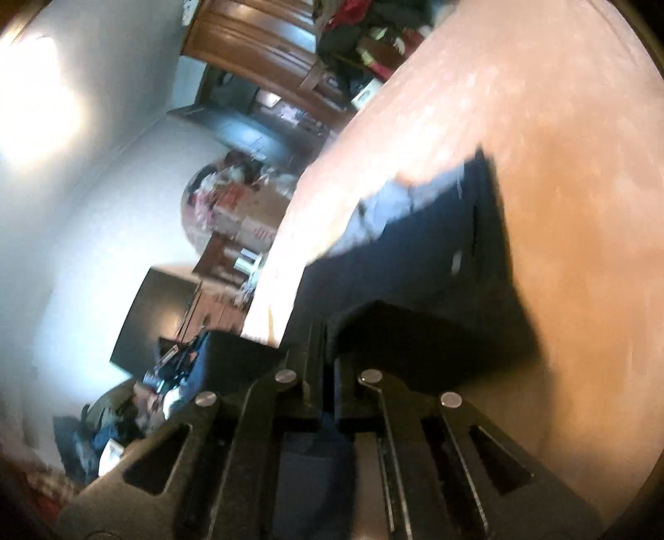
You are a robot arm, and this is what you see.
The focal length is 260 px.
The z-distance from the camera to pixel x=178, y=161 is 2.1 m.
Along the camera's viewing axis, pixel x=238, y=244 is 2.1 m out.
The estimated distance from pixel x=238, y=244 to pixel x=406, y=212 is 1.9 m.
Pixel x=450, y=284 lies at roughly 0.3 m from the camera.
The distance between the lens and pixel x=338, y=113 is 1.9 m.
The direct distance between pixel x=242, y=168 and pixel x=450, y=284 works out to 2.5 m.
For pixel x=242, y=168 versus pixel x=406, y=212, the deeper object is pixel x=242, y=168.
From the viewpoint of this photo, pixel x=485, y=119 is 0.3 m away.
